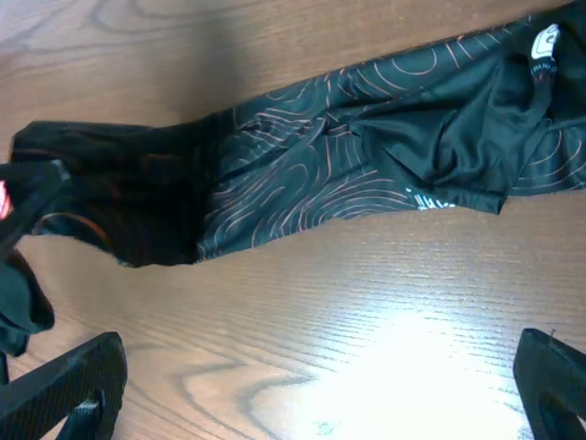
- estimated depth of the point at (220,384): 434 mm
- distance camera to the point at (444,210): 312 mm
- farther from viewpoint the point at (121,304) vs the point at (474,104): the point at (121,304)
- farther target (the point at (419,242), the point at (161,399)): the point at (161,399)
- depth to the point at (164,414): 479 mm
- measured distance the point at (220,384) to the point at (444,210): 299 mm
